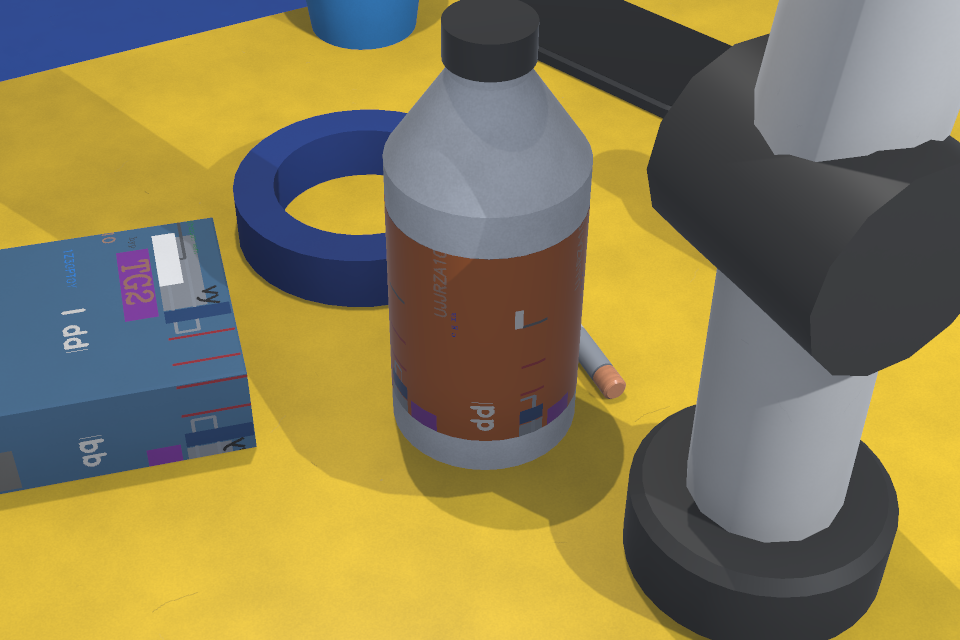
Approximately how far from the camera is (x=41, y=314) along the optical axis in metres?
0.52

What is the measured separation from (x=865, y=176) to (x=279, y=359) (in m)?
0.28

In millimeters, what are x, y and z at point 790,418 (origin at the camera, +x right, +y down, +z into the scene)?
(89, 28, 413)

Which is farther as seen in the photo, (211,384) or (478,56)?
(211,384)

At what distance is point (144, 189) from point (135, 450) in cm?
17.3

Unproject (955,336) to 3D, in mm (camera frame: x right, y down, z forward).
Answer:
(190, 7, 575)

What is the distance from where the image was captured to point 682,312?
1.918 ft

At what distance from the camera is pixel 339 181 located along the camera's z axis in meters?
0.65

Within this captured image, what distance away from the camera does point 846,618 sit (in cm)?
45.6

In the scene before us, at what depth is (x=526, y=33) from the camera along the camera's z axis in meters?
0.43

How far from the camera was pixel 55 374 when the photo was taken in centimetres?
49.8

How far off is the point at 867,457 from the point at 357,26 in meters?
0.37

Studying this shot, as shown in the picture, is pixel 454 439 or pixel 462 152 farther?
pixel 454 439

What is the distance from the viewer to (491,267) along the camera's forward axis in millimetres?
456

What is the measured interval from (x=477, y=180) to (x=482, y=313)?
0.05 metres

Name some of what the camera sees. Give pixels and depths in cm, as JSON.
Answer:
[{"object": "bottle", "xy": [486, 248], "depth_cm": 45.1}]

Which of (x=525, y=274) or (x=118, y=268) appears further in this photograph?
(x=118, y=268)

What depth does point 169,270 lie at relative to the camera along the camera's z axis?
1.776 ft
